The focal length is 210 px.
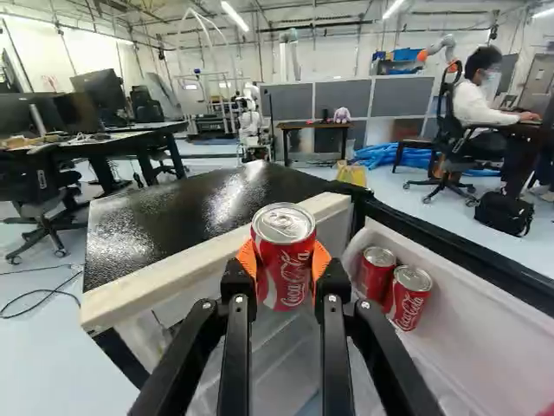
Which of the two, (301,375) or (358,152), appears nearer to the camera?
(301,375)

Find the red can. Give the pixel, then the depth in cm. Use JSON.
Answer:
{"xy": [286, 281], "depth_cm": 19.0}

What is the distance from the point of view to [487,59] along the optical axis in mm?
1556

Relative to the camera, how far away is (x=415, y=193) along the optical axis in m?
2.293

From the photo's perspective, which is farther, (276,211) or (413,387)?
(276,211)

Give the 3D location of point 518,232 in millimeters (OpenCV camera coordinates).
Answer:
(1809, 129, 1550)

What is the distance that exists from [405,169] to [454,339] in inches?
127.79

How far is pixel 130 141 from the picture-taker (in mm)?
1506

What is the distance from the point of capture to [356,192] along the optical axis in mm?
420

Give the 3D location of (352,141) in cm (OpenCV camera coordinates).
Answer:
(107.8, -118.7, 330.0)

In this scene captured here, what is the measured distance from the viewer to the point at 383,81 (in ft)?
10.148

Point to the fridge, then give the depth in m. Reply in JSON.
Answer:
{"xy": [187, 217], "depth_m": 0.377}

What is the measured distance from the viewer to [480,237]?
1560mm

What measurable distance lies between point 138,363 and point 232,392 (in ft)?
0.873

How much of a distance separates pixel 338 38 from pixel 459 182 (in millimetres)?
6225

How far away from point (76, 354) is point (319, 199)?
4.344 ft

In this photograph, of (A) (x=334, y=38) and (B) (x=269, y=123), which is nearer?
(B) (x=269, y=123)

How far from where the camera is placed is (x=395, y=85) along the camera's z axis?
3.103 metres

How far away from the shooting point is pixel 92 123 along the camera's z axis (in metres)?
1.683
